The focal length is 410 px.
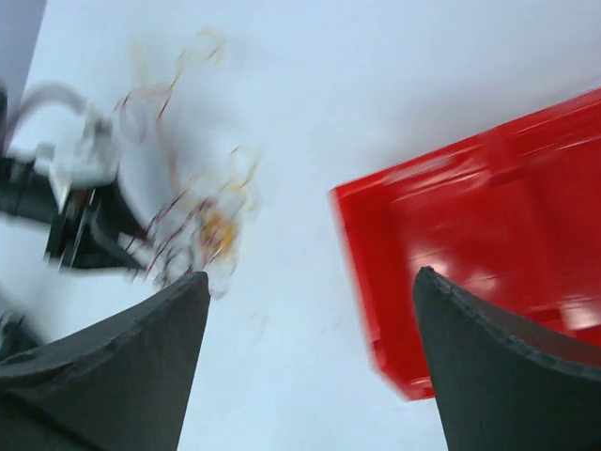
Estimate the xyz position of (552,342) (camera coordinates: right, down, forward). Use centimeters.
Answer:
(5.0, 2.3, 7.8)

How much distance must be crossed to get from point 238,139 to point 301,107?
8.7 cm

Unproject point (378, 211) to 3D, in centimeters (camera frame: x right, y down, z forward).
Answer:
(6.9, -1.2, 35.2)

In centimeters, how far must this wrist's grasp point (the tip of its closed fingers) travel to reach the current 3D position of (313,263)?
26.0

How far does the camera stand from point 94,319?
23.13 inches

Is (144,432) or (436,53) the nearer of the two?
(144,432)

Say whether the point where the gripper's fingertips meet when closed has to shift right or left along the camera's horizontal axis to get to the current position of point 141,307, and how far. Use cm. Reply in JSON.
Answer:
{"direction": "left", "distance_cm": 4.6}

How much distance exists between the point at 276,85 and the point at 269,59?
0.033 metres

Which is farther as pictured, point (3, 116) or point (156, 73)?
point (156, 73)

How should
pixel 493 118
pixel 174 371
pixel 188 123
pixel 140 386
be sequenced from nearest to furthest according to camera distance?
pixel 140 386, pixel 174 371, pixel 493 118, pixel 188 123

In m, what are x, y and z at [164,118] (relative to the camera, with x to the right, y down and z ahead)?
(-0.174, -0.137, 0.527)

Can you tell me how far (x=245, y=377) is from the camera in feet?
1.467

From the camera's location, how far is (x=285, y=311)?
0.423 m

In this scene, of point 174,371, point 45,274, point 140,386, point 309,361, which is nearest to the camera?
point 140,386

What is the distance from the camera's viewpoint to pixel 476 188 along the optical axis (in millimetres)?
331

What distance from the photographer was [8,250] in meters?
0.719

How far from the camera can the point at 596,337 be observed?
276 mm

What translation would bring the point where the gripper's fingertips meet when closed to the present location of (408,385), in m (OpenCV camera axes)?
(0.078, 0.103, 0.155)

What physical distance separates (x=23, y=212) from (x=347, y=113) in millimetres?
320

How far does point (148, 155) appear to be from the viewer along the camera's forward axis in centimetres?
53.9

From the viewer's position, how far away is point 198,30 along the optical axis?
50.3 centimetres

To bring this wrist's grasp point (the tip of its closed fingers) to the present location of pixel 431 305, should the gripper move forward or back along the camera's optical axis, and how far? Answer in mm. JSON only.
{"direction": "back", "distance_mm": 23}

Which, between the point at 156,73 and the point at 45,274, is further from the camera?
the point at 45,274

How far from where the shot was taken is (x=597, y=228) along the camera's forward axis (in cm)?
28.7

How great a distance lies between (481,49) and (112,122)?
1.597ft

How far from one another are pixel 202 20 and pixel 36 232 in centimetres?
44.4
